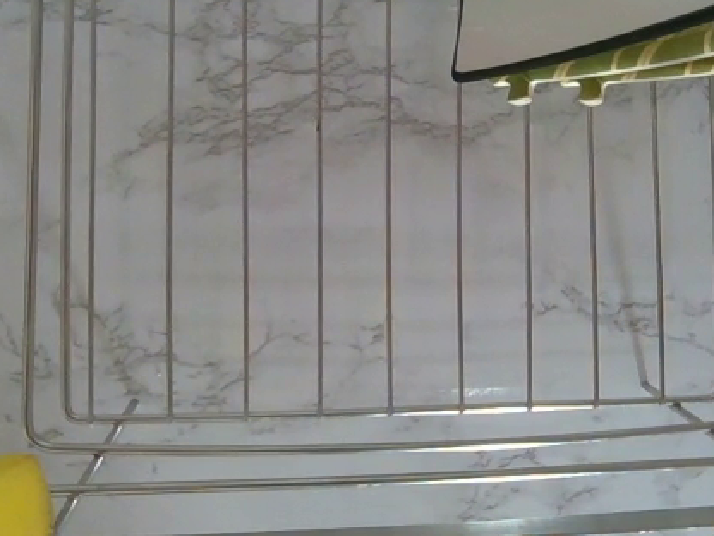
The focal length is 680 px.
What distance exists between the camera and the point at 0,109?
293mm

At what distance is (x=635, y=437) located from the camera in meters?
0.321

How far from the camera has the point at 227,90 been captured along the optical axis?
0.301m

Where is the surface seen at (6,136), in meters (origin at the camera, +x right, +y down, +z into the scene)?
(-0.152, -0.057, 0.293)

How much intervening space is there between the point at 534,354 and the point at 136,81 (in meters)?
0.219

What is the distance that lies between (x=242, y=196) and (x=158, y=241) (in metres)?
0.041

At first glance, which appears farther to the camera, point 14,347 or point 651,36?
point 14,347

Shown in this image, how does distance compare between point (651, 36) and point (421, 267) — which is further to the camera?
point (421, 267)

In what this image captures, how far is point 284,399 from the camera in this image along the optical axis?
30.5 centimetres

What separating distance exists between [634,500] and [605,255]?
11.7 cm

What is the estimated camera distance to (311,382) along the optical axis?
1.005 ft

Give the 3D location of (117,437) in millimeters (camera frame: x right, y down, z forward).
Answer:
(-104, 73, 300)

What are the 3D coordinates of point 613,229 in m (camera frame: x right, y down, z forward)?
(0.123, -0.018, 0.318)

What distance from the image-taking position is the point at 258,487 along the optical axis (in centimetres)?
26.2

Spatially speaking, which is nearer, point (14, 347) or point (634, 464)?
point (14, 347)

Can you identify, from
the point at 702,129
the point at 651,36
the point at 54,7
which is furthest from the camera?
the point at 702,129

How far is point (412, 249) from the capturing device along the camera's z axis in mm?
310

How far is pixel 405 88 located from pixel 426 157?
3.3 centimetres

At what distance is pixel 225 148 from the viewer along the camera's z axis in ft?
0.988

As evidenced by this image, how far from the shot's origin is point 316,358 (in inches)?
12.05

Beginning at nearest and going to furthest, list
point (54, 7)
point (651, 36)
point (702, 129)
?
point (651, 36), point (54, 7), point (702, 129)

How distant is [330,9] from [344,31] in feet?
0.039

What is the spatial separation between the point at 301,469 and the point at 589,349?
144 millimetres
